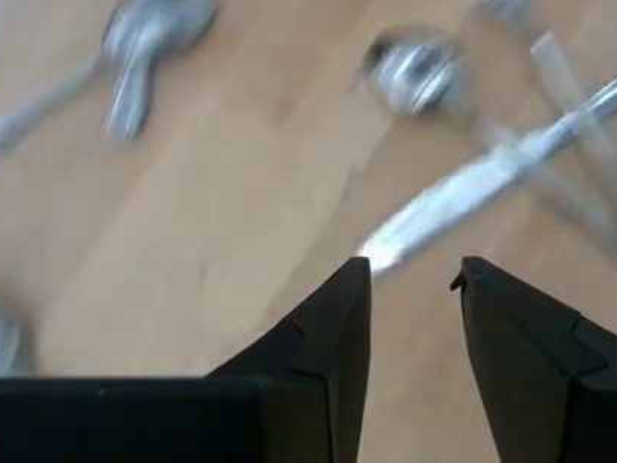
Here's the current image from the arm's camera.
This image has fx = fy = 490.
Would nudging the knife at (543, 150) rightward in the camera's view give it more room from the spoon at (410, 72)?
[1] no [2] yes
2
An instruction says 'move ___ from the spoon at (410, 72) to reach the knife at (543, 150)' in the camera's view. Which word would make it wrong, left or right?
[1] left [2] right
1
